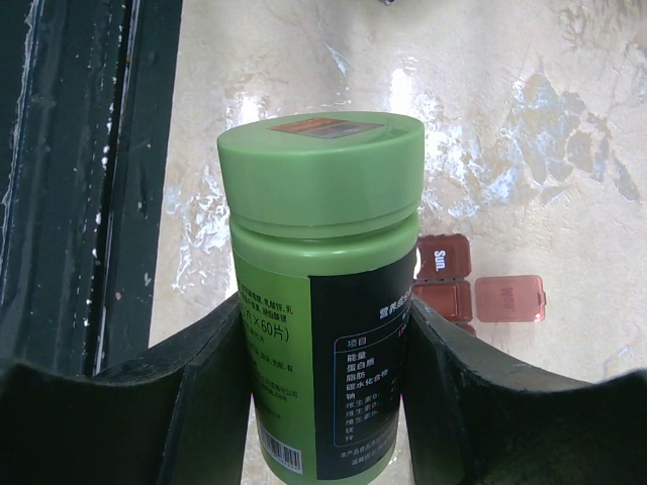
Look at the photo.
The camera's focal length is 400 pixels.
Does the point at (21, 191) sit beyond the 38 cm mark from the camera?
no
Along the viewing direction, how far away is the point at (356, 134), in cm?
8.5 cm.
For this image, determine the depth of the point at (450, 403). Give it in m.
Depth: 0.082 m.
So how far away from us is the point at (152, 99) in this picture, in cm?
29.2 cm from the camera.
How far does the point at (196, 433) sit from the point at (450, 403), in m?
roughly 0.051 m
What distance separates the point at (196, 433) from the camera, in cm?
About 7.7 cm.
